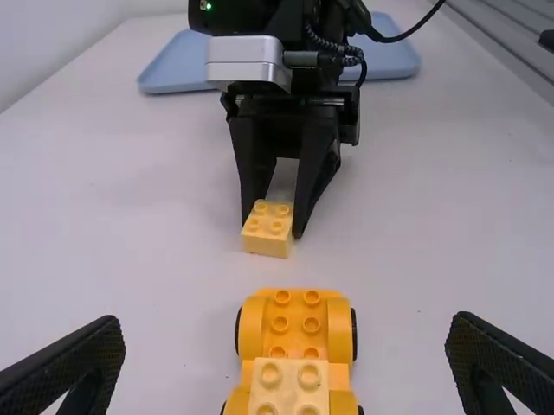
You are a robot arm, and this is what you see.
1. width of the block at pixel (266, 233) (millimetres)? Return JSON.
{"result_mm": 32}
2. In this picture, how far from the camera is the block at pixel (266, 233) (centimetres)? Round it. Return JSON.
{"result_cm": 23}
